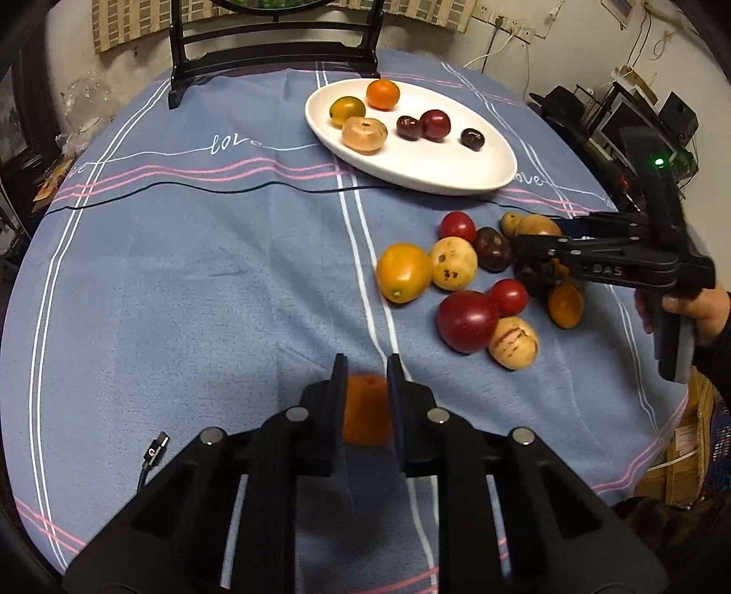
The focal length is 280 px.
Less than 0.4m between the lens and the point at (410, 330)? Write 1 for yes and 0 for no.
1
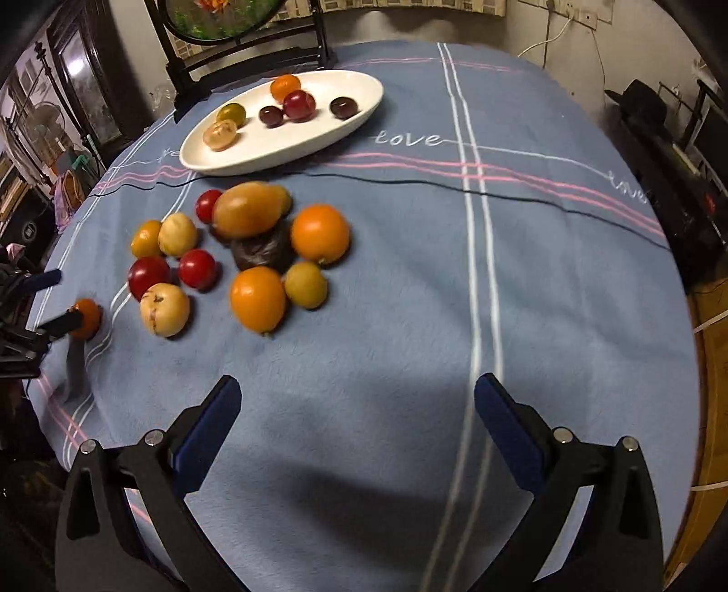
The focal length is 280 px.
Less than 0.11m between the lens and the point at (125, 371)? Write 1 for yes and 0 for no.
0
